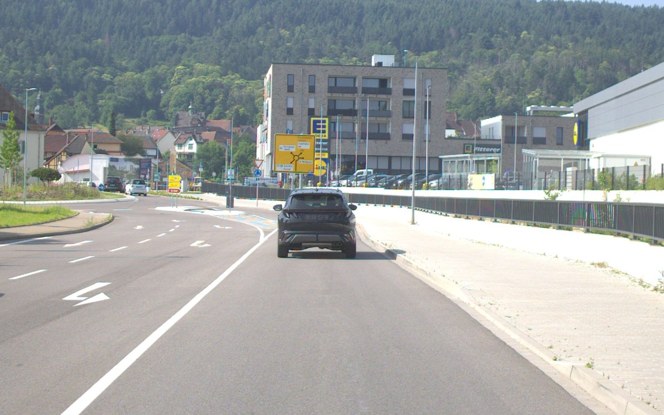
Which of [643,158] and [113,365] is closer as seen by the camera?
[113,365]

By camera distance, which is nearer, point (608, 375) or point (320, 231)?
point (608, 375)

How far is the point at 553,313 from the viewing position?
17.8 m

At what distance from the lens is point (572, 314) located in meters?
17.7

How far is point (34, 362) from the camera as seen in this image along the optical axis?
40.9 feet

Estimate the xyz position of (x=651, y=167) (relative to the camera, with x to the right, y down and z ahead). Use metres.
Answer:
(16.61, -2.07, 71.68)

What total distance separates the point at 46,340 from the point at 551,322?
19.7 feet

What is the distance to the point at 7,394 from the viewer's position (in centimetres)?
1060

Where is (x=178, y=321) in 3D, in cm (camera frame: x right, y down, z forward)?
(-185, 137, 1658)

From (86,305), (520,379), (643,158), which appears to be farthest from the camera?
(643,158)

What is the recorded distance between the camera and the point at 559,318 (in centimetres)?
1714

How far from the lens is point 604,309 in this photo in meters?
18.2

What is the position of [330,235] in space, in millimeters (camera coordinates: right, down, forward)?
(-37, 634, 31488)

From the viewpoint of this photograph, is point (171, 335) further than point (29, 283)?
No

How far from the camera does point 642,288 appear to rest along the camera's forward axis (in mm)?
22305

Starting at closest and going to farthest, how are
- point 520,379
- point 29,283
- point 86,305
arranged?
point 520,379 → point 86,305 → point 29,283

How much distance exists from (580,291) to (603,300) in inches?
68.0

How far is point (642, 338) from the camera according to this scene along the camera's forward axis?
14686mm

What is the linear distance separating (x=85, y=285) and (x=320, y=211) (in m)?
9.36

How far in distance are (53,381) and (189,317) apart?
6037 mm

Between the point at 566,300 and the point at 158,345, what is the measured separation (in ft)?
25.1

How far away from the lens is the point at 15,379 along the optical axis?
37.5ft

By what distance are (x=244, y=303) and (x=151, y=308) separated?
159 centimetres
